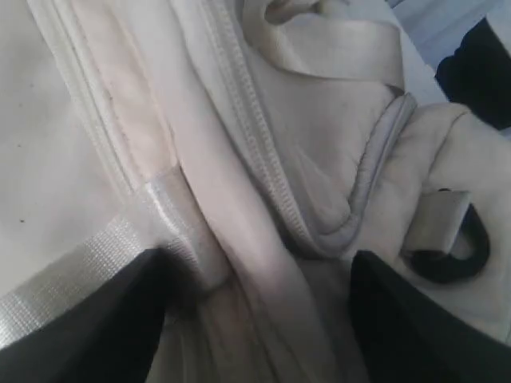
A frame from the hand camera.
(1) Say how the jaws should travel, in their own frame, to arrive at the pale webbing strap at pixel column 162, row 217. Tell me briefly.
Solution: It's 28 mm to the left, 21 mm up and 0 mm forward.
